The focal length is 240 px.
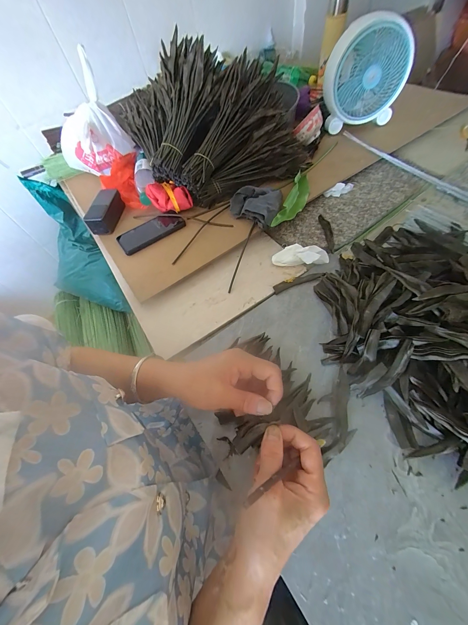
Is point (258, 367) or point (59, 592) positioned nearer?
point (59, 592)

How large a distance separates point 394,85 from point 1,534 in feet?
3.841

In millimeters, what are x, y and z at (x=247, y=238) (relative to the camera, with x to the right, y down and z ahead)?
(30, -171, 561)

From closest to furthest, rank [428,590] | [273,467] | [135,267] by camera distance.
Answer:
[273,467]
[428,590]
[135,267]

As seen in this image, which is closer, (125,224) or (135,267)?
(135,267)

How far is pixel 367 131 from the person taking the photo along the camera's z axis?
0.814 m

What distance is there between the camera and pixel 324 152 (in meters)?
0.731

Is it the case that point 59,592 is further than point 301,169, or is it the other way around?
point 301,169

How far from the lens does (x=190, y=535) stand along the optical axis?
293 millimetres

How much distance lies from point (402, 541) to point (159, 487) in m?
0.306

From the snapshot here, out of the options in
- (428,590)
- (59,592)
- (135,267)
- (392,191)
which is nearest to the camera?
(59,592)

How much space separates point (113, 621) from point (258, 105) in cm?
78.8

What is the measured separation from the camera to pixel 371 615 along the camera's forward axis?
27.3cm

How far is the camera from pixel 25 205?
1029mm

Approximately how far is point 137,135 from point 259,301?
619 mm

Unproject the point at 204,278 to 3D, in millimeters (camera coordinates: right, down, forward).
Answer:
(-66, -76, 540)

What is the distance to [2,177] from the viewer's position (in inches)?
37.85

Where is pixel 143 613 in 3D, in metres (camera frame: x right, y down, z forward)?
(-0.063, 0.208, 0.170)

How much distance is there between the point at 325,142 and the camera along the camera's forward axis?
74.0 centimetres

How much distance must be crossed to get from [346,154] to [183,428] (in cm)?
86.4

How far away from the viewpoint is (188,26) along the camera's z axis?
517 mm

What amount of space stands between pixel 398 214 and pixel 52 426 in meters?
0.749

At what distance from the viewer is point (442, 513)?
309 mm
